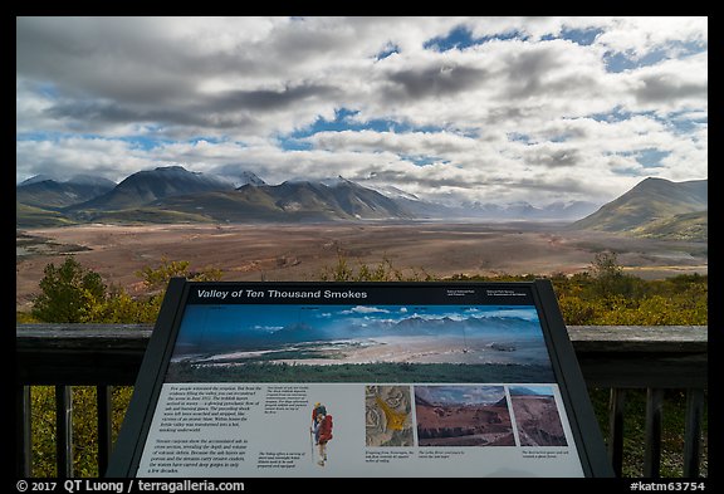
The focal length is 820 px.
* **d(the wooden railing at [593, 355], the inset photograph on sign at [389, 416]) (feet):** 2.7
* **the wooden railing depth value (feet):** 8.1
* **distance from camera to the inset photograph on sign at [389, 416] (feet):** 6.5
* **distant one of the point at [219, 404], the point at [639, 337]:** point at [639, 337]
* **the point at [513, 292] depth (from camera) (feet):** 7.3
* **estimated depth of the point at [473, 308] (feet):** 7.1
